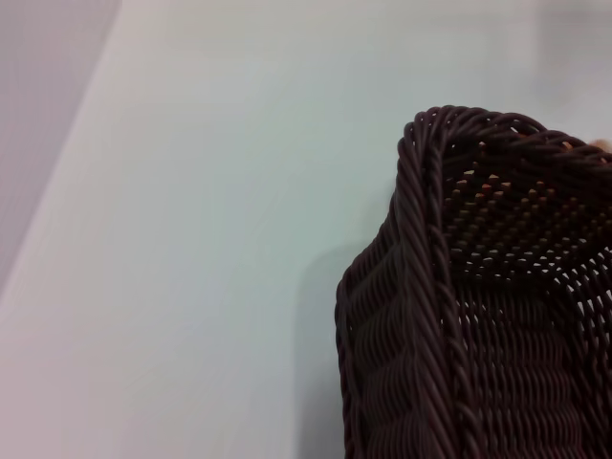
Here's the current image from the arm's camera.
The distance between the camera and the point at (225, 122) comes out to 44.3 cm.
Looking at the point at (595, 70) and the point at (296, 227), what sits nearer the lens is the point at (296, 227).
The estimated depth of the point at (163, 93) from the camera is 45.2 cm.
